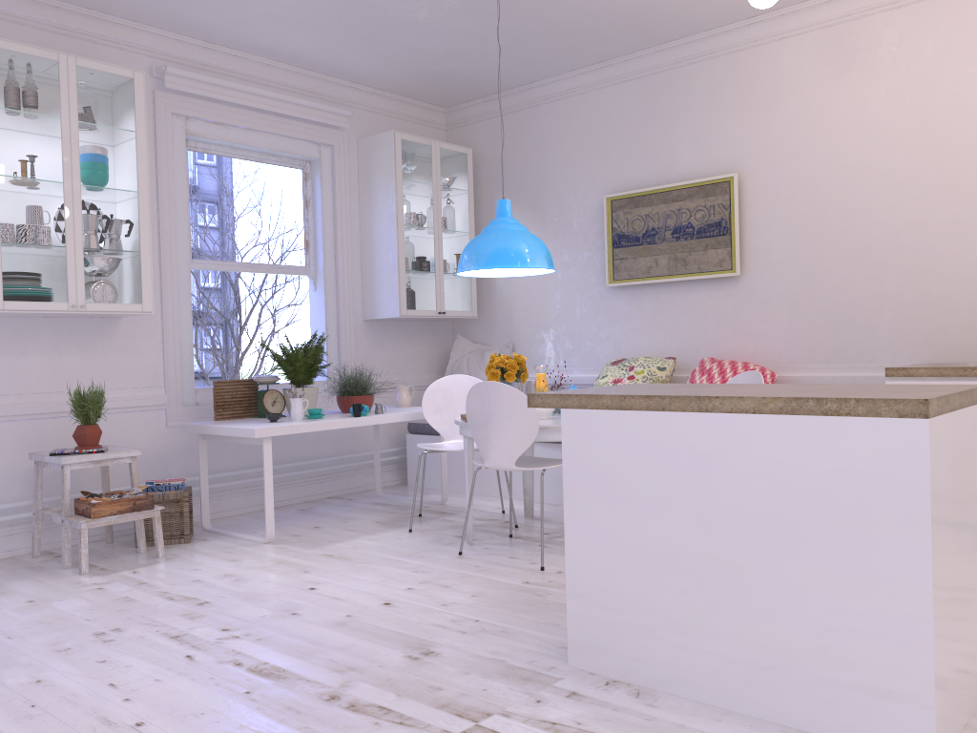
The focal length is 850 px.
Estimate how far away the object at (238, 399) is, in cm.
507.1
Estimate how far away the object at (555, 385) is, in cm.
446.5
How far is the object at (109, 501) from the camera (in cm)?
413.4
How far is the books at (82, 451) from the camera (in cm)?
423.5
